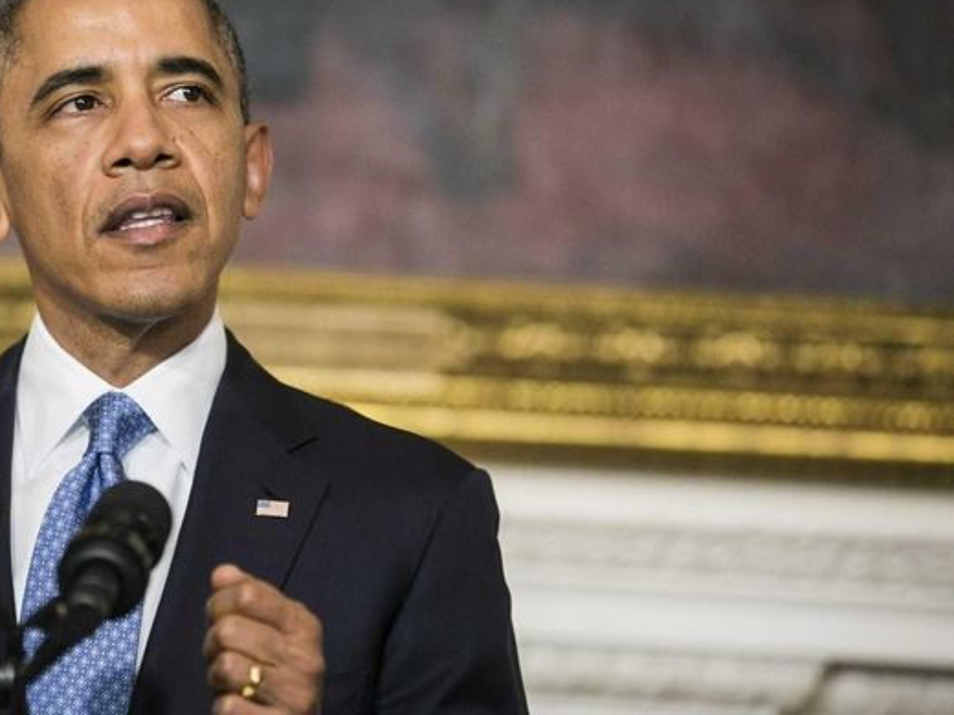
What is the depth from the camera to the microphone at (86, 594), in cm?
643.2
